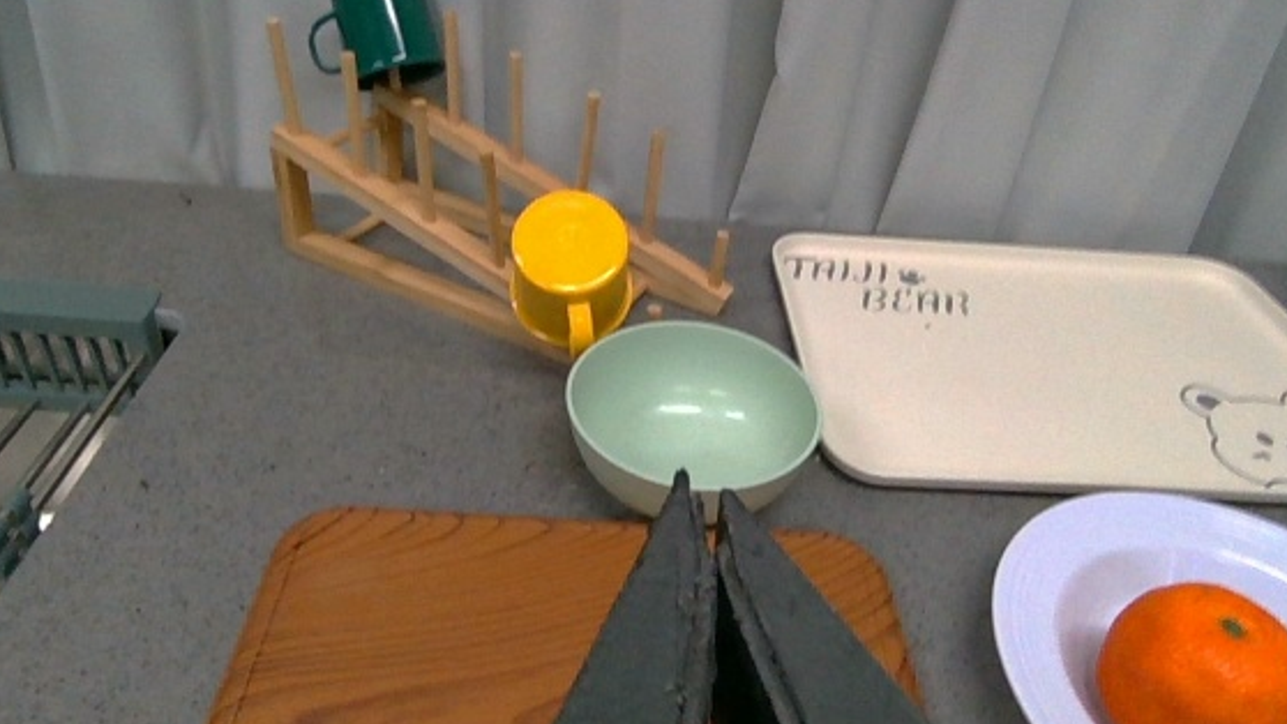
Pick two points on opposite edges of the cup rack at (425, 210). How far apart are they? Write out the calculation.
True span: about 20.1 cm
Opposite edges: (271, 153), (545, 191)
Apparent span = sqrt((545 - 271)^2 + (191 - 153)^2) = 277 px
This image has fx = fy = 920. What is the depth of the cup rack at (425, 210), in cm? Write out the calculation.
Distance = focal length * true span / apparent span = 920 * 20.1 / 277 = 66.8 cm
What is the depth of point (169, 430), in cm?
53.8
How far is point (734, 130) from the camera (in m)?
0.741
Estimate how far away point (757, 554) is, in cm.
8.5
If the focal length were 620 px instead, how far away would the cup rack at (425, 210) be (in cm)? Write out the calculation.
Distance = focal length * true span / apparent span = 620 * 20.1 / 277 = 45.0 cm
